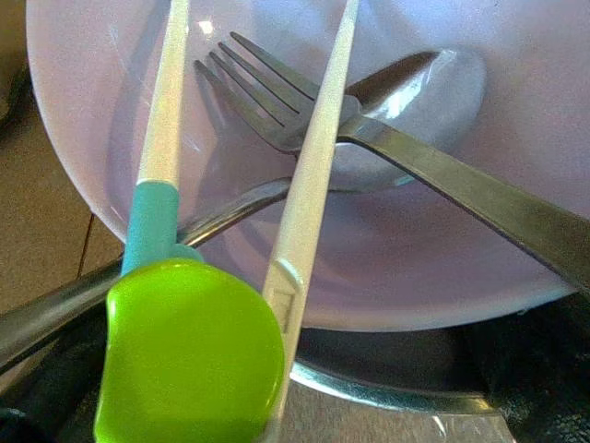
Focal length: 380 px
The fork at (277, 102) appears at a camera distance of 108 mm.
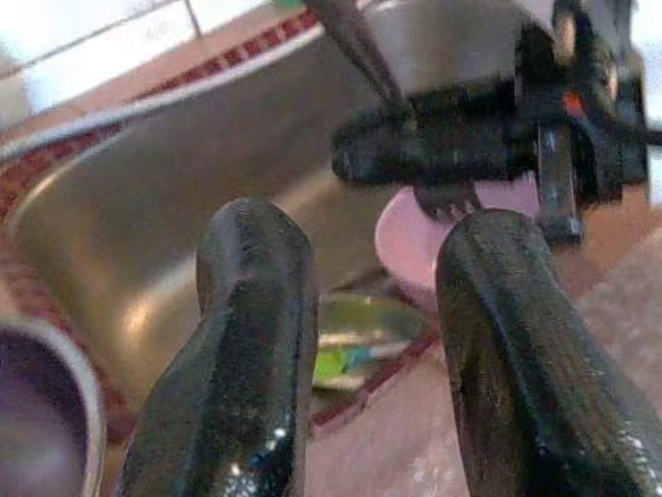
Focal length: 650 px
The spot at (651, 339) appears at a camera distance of 205 mm.
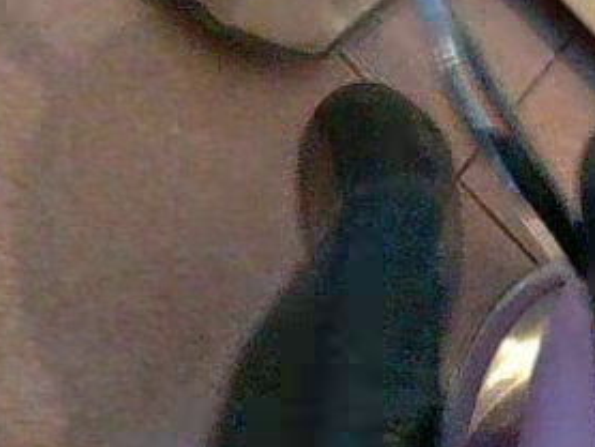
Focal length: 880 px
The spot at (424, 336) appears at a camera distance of 68 mm.
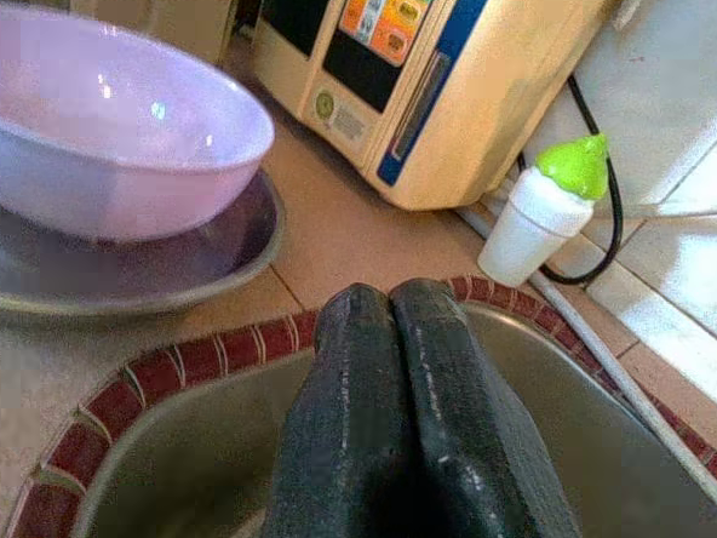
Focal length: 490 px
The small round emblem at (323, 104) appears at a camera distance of 357 mm.
